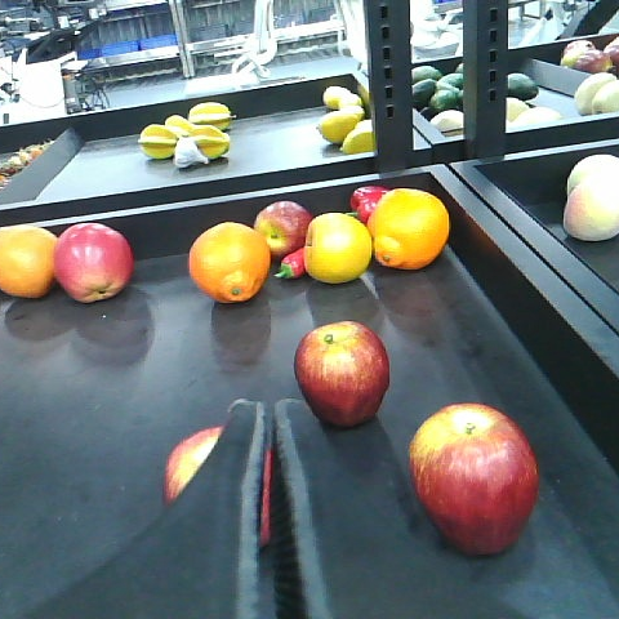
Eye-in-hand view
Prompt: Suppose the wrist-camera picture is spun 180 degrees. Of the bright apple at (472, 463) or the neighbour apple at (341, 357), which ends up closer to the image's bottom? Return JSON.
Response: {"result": "the neighbour apple"}

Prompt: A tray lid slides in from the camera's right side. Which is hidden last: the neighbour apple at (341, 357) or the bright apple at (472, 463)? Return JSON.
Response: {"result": "the neighbour apple"}

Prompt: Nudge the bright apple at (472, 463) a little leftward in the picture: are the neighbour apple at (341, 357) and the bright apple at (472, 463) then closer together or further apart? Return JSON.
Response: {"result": "closer together"}

